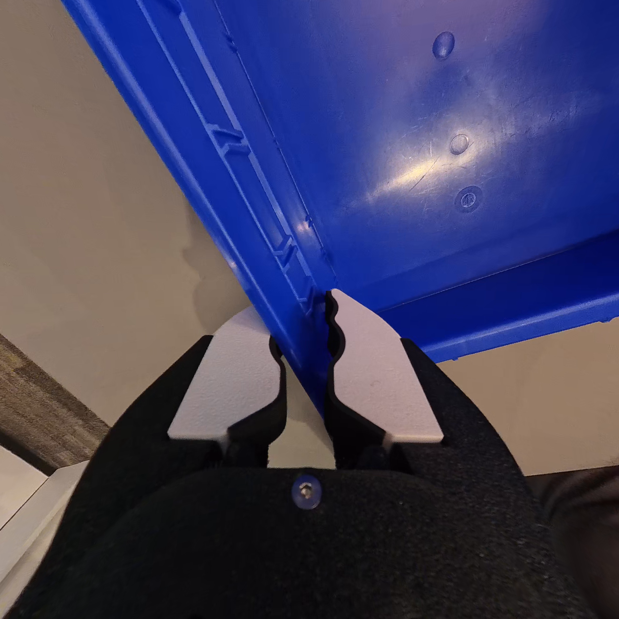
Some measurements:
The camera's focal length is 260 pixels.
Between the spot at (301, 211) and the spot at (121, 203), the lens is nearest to the spot at (301, 211).
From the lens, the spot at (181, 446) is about 6.0 centimetres away.
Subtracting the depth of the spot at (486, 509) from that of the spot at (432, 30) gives 6.8 centimetres.
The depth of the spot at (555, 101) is 12.8 centimetres.
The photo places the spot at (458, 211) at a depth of 15.5 centimetres.
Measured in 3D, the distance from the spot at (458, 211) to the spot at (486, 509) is 15.3 centimetres.
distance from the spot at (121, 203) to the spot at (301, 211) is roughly 12.7 centimetres
